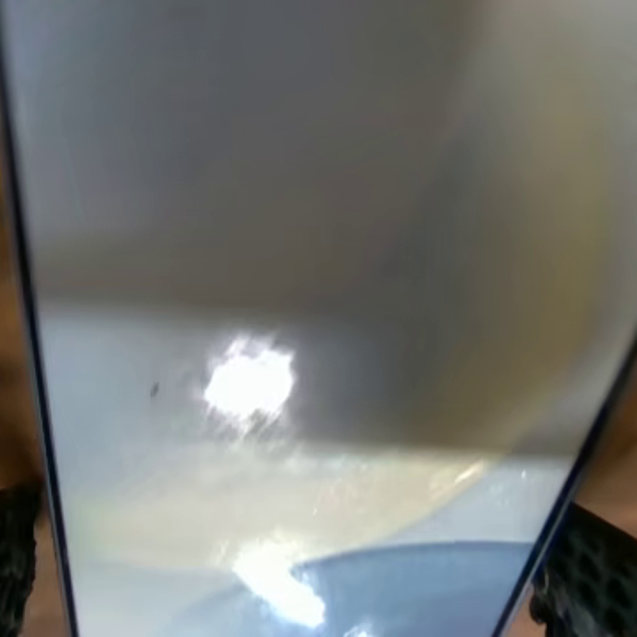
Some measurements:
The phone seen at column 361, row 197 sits 5.7 centimetres from the gripper's fingertips.
